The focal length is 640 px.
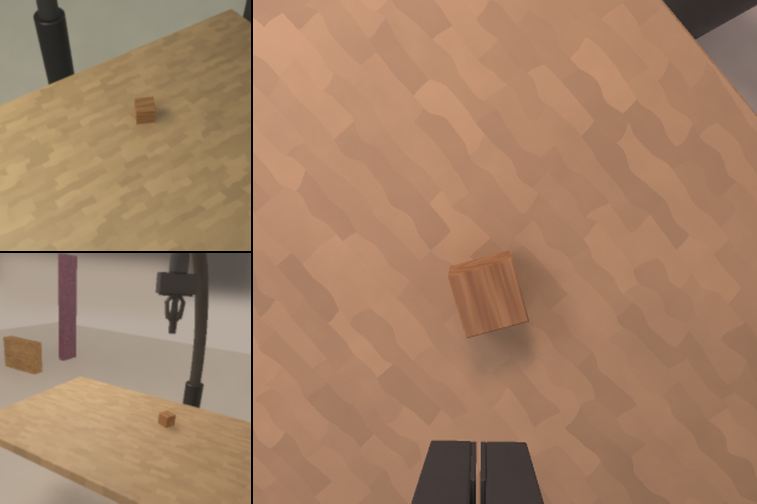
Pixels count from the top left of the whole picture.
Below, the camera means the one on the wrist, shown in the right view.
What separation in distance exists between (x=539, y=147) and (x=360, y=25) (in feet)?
0.479

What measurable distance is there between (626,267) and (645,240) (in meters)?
0.023

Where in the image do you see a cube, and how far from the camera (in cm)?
[487, 295], 41.2 cm

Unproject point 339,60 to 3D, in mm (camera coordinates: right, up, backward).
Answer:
(-112, 130, -428)

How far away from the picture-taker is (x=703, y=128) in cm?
44.7

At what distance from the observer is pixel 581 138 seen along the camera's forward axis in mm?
444

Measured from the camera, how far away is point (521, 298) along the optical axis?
41.3 cm

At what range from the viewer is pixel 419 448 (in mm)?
468

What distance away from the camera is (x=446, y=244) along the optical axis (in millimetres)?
449

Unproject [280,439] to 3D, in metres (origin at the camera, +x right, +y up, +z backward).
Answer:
(-0.164, -0.136, -0.462)

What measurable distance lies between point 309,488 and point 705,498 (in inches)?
11.46

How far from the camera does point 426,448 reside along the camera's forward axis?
0.468 m

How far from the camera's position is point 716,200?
1.490 ft

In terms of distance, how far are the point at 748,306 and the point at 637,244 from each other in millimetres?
91

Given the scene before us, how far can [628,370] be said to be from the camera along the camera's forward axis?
1.534 ft
